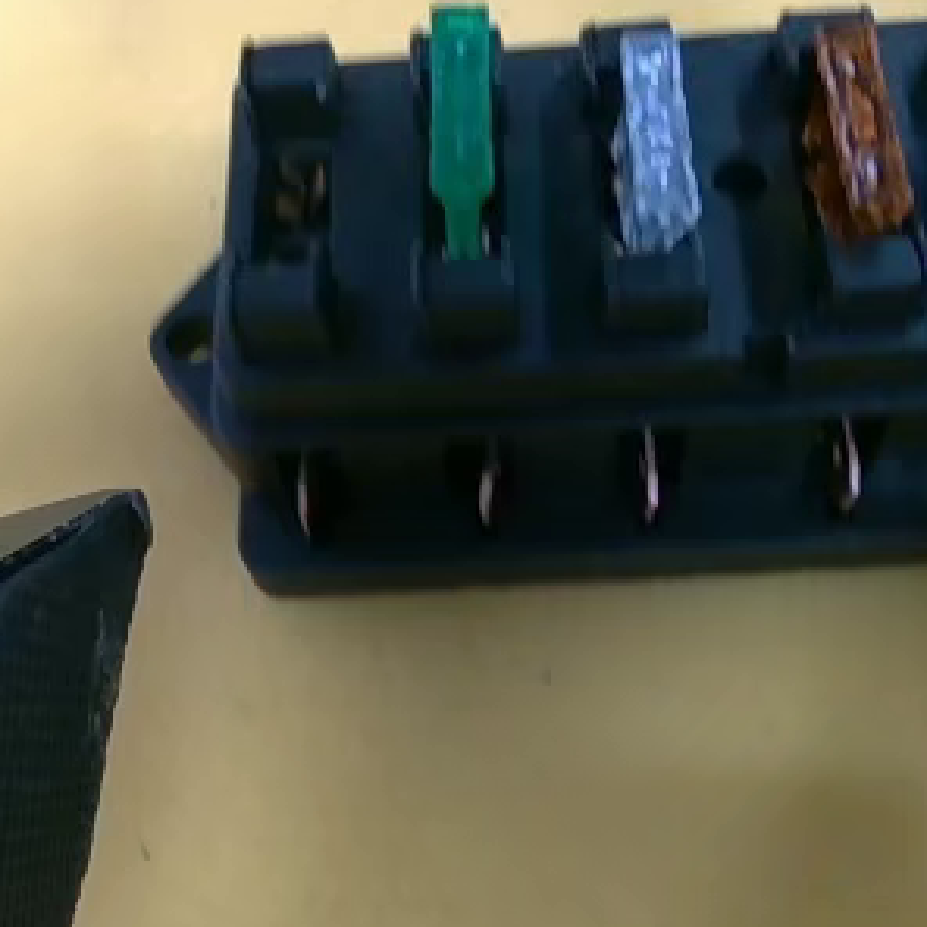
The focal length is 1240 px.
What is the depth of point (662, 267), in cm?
9.8
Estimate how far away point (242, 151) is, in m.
0.111
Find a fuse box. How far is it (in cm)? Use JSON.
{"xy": [643, 295], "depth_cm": 9.8}
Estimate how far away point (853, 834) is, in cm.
10.4
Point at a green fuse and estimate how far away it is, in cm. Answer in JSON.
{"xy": [461, 29], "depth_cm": 10.6}
